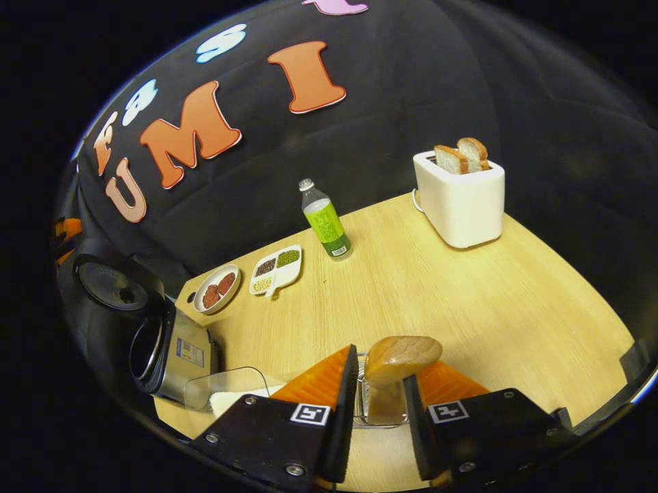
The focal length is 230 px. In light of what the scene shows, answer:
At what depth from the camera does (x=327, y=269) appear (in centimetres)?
50.2

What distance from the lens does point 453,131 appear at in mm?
520

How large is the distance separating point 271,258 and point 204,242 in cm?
35.7

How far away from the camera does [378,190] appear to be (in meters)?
0.666

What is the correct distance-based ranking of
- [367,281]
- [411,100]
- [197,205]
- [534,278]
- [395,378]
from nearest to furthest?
[395,378], [534,278], [367,281], [411,100], [197,205]

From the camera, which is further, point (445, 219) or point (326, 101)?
point (326, 101)

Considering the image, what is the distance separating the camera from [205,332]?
397mm

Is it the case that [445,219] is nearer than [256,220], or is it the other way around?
[445,219]

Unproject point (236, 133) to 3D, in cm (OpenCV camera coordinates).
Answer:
(-29.7, -37.2, 53.0)

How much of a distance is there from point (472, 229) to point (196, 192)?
80.1 cm

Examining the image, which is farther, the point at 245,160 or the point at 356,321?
the point at 245,160

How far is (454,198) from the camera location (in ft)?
0.960

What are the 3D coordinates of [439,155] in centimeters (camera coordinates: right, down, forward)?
(19.9, -20.1, 34.3)

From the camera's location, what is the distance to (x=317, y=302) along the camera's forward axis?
427mm

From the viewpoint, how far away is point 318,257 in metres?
0.561

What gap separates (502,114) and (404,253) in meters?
0.636

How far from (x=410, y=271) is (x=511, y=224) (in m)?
0.257

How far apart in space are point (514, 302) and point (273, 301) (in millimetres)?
483

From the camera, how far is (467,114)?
473 millimetres

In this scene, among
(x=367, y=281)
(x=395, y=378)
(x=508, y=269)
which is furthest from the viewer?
(x=367, y=281)

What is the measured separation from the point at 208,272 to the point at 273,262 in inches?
16.05

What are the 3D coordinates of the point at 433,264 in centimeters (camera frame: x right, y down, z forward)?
(19.1, 3.8, 37.1)

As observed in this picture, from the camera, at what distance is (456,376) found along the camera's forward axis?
0.270 feet
